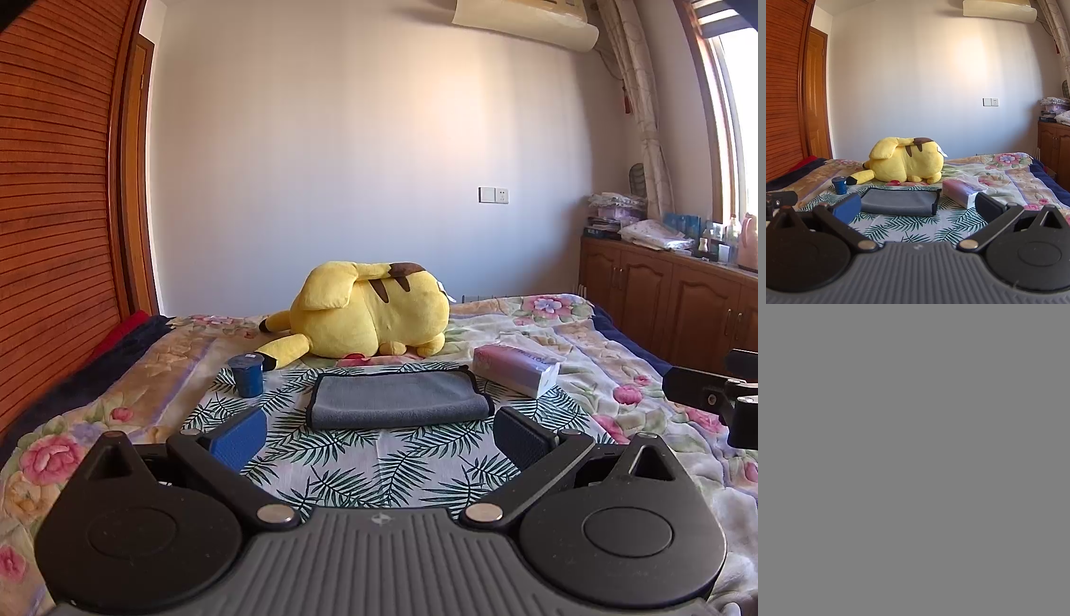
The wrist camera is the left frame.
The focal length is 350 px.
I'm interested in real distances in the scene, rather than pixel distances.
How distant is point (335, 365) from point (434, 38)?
185.8 centimetres

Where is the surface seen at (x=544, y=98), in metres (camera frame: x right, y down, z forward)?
(0.933, -1.331, 1.573)

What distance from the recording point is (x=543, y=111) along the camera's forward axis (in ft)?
5.242

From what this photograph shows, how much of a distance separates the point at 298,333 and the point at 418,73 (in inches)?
62.81

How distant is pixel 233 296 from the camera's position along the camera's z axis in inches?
72.32

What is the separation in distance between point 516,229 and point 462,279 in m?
0.423

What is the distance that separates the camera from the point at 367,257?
5.967 feet

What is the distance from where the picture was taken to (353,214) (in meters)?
1.744

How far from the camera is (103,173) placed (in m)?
0.663

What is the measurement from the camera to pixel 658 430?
1.532 ft

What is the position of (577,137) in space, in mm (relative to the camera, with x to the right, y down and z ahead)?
(1162, -1139, 1643)

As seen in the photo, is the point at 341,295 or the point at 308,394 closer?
the point at 308,394

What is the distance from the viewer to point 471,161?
1687 mm

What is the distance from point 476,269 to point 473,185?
471mm

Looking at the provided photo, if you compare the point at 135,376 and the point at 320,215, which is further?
the point at 320,215

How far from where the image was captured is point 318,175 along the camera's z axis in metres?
1.664

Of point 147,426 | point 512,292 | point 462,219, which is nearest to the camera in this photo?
point 147,426

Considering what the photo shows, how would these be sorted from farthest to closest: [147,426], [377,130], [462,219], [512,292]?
[512,292]
[462,219]
[377,130]
[147,426]

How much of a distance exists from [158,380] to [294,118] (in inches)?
59.72

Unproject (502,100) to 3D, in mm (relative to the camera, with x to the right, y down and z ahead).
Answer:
(663, -1268, 1579)

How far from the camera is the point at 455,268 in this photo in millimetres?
1865

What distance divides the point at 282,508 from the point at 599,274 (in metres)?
2.057
